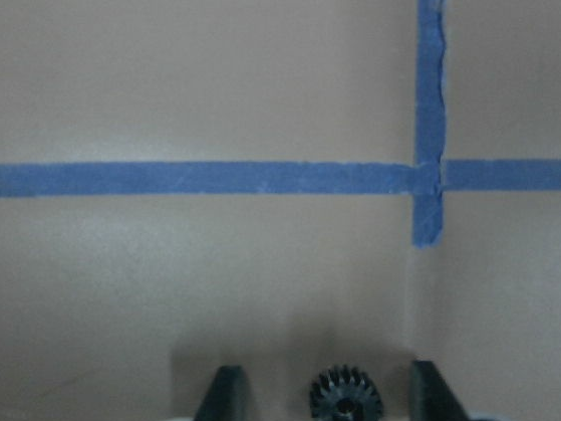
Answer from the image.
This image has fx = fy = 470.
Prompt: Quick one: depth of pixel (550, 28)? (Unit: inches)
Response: Roughly 5.7 inches

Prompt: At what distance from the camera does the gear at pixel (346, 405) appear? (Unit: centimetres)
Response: Roughly 14.5 centimetres

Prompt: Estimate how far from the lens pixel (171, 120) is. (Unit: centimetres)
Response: Roughly 14.3 centimetres

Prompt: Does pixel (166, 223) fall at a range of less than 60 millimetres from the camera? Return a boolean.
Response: False

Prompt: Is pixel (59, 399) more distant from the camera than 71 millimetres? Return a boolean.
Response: True

